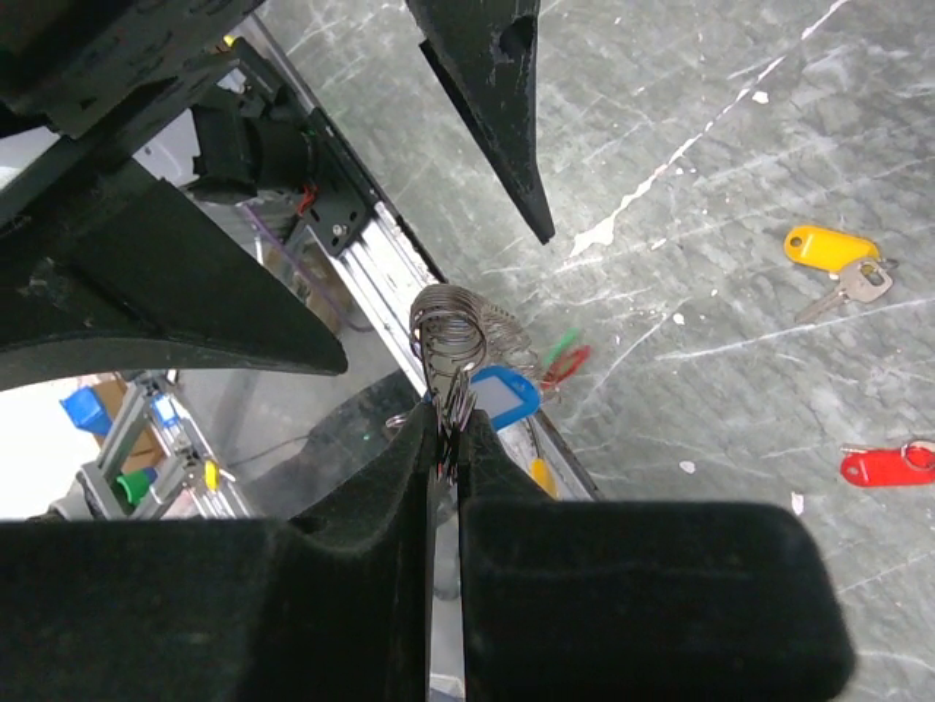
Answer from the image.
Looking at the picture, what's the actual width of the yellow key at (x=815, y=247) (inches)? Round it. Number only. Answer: 1
